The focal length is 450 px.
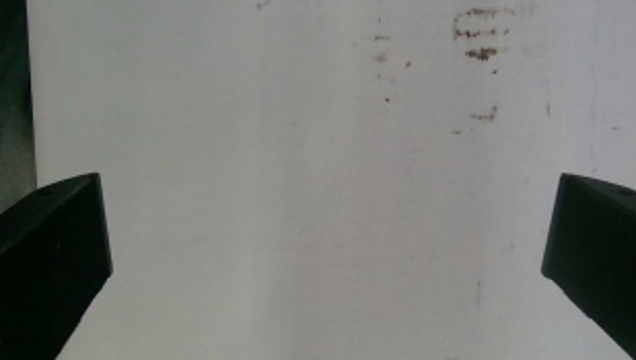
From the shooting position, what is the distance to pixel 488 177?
0.250 meters

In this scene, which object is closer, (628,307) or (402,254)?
(628,307)

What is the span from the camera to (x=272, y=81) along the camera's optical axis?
23.2cm

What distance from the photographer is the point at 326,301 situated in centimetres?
24.8

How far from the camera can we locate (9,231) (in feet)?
0.221

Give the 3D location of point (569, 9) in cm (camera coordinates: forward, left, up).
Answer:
(24.4, -13.3, 9.1)

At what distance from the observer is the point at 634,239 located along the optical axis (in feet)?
0.261

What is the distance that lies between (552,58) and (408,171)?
0.098 metres

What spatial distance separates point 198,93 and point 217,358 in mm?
145

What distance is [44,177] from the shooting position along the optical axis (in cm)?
22.5

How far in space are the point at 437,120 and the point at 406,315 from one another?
4.26 inches

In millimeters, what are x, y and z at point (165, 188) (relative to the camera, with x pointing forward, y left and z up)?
(232, 81, -4)

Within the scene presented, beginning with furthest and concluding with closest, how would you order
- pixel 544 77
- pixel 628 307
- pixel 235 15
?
1. pixel 544 77
2. pixel 235 15
3. pixel 628 307

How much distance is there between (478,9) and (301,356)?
210mm

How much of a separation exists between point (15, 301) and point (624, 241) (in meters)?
0.100

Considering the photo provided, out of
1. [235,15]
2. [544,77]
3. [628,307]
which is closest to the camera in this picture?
[628,307]

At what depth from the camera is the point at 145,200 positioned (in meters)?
0.232

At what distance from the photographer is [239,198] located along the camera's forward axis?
0.778 feet

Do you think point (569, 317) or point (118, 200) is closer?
point (118, 200)

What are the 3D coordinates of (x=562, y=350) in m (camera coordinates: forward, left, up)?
(0.265, -0.137, -0.096)

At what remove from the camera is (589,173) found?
0.838ft

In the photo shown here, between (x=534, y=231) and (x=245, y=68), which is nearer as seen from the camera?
(x=245, y=68)

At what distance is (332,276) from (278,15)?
0.142 metres
